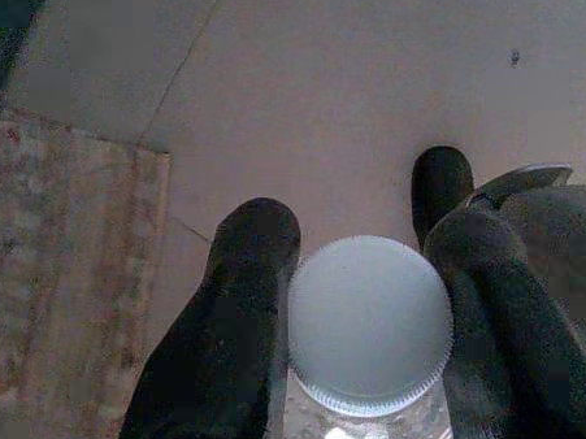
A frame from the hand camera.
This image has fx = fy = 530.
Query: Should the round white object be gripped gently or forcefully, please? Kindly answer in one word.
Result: Gently
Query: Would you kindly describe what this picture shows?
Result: A round white lid with a ridged edge is seen from above between dark gripper fingers, with a light floor and a patterned brownish mat below.
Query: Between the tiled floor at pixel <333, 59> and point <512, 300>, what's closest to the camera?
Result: point <512, 300>
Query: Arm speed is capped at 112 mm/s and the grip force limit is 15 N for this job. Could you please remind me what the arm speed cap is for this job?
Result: The arm speed is capped at 112 mm/s.
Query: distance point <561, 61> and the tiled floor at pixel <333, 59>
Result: 0.255 meters
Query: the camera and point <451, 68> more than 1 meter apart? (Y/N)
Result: N
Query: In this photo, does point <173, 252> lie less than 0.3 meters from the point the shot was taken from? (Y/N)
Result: N
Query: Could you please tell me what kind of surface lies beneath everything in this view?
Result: It is a pale, smooth floor with thin seam lines, partly covered by a worn mat or rug on the left.
